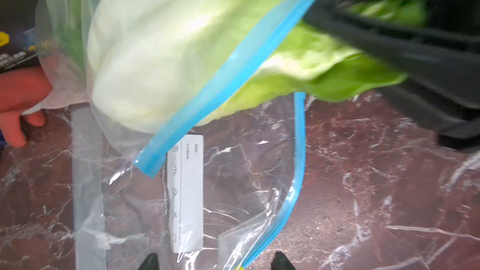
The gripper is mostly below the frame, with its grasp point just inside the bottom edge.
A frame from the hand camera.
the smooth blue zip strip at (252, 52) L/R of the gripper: Right
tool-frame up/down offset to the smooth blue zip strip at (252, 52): Up 76 millimeters
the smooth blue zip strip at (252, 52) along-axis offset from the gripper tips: 33 millimeters
